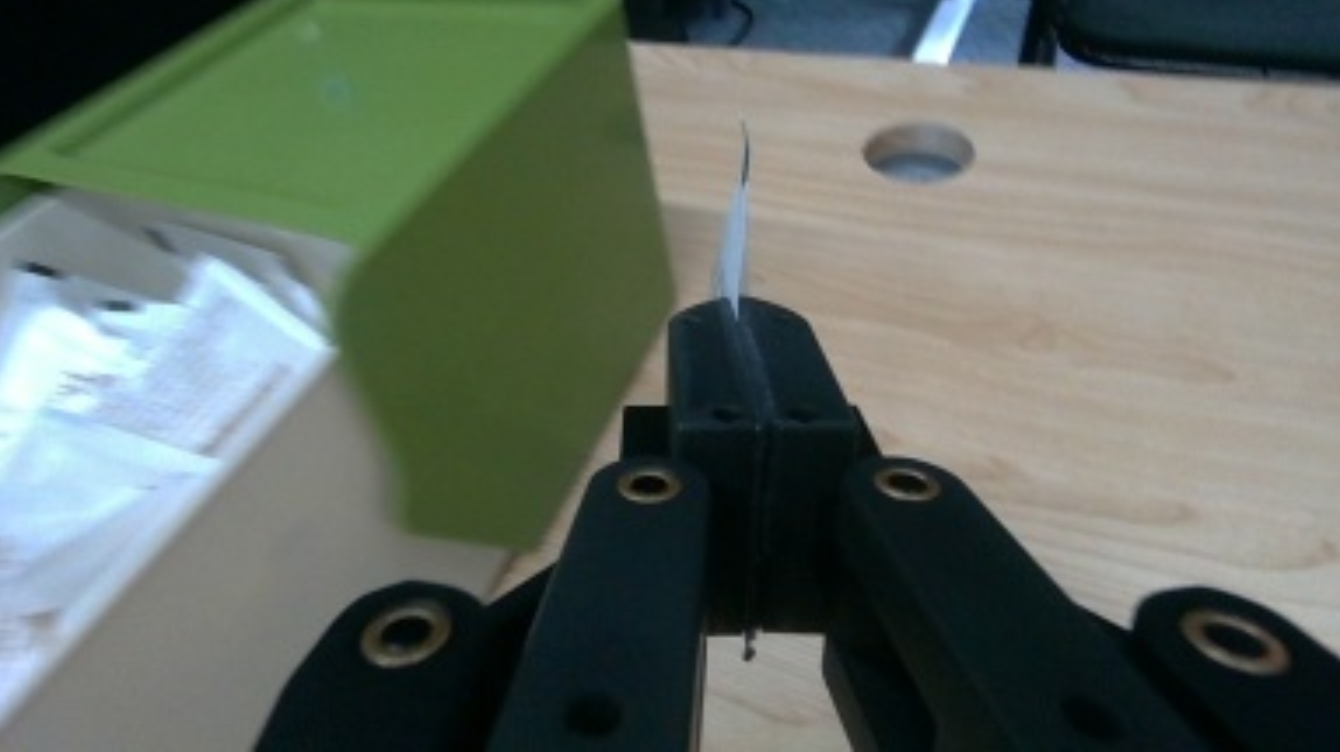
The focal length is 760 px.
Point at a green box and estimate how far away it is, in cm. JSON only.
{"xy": [393, 117], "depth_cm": 19.2}
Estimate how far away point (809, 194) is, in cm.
34.8
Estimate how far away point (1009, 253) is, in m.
0.302
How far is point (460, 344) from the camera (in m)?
0.185
